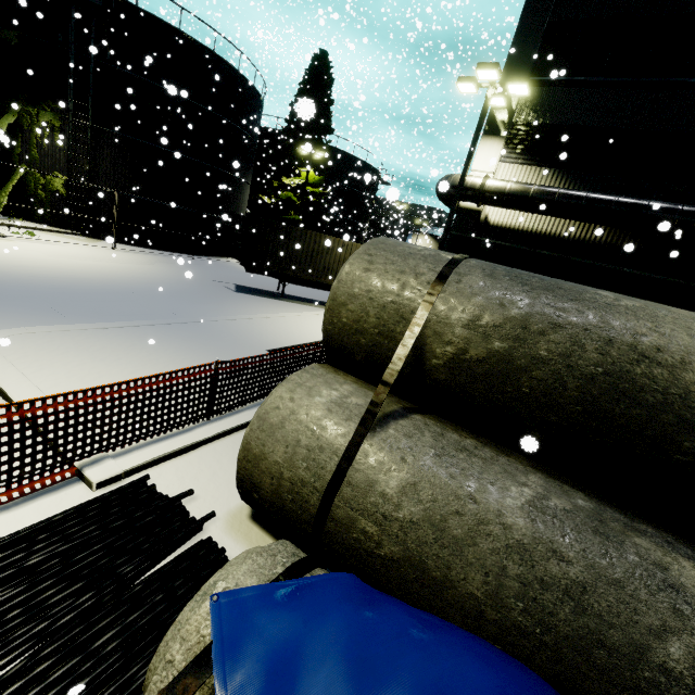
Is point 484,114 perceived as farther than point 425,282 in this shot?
Yes

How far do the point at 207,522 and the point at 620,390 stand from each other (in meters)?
4.50

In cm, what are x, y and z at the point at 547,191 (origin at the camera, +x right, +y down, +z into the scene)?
(701, -545, 1216)

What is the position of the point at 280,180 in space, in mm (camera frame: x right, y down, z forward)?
(-6727, -16789, 35000)

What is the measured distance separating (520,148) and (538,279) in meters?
13.1

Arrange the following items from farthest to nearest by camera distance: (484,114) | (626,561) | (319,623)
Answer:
(484,114), (626,561), (319,623)

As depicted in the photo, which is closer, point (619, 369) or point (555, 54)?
point (619, 369)

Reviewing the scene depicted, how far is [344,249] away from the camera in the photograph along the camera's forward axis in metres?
18.2

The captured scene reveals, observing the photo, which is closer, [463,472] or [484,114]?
[463,472]

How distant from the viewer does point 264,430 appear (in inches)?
149

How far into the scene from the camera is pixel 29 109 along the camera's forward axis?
59.4 feet

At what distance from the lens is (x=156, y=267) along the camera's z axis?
18.0 metres

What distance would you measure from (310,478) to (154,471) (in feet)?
8.49

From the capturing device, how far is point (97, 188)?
20.0 metres

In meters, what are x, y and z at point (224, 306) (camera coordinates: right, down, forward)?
(-5.00, -1.65, 14.10)

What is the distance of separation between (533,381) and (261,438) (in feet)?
9.23

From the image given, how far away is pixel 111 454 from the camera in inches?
181

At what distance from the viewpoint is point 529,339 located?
10.8 ft

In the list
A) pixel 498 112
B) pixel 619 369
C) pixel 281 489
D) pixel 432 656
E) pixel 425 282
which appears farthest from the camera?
pixel 498 112

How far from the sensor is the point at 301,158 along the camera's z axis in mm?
29844

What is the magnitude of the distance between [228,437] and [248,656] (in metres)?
4.75

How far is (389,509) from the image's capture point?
311 cm

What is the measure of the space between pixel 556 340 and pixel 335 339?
2390 mm
